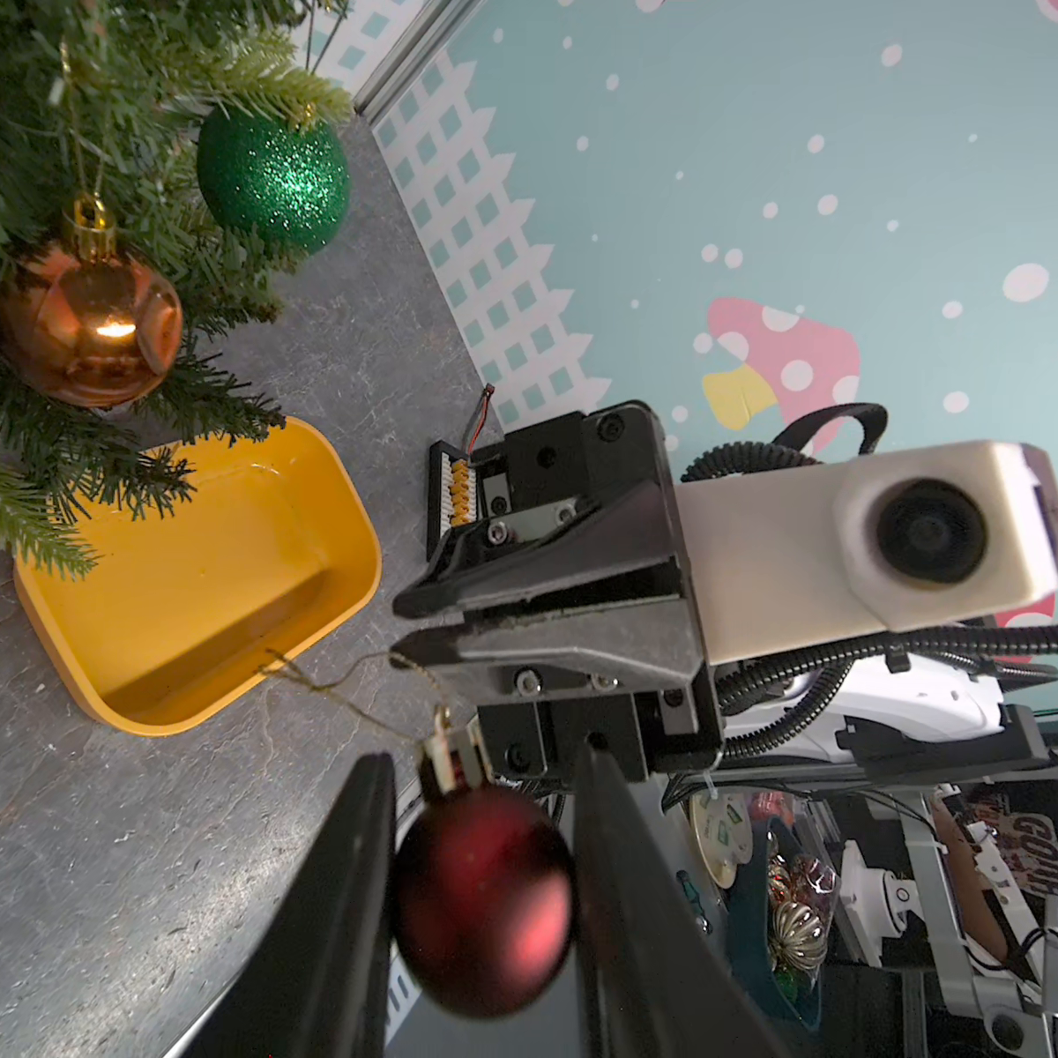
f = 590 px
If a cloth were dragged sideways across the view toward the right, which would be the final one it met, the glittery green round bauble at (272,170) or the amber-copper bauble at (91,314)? The glittery green round bauble.
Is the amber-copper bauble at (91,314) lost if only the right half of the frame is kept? Yes.
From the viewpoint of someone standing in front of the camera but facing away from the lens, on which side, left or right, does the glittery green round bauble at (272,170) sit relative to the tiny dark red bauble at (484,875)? Left.
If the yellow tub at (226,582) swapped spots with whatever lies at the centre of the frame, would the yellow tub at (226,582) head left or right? Right.
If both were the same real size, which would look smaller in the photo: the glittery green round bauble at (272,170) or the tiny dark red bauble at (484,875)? The glittery green round bauble.
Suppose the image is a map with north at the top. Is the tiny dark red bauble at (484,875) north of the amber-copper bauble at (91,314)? No.
